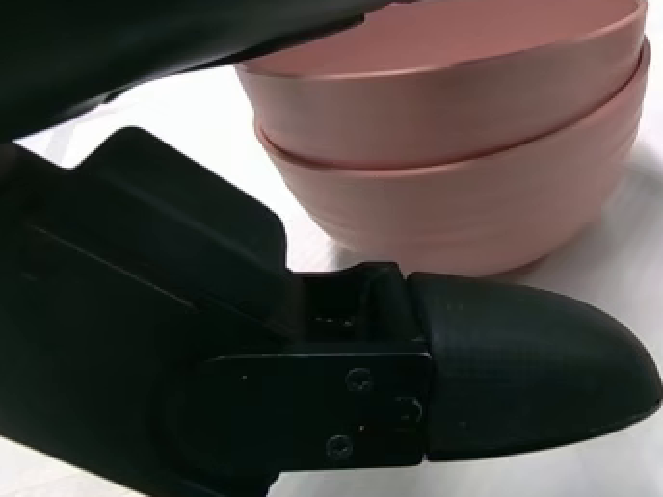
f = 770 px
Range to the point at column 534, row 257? 21.9cm
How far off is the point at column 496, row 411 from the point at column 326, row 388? 2.2cm
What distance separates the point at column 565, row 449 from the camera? 18.0cm
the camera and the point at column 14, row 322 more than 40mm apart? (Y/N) Y
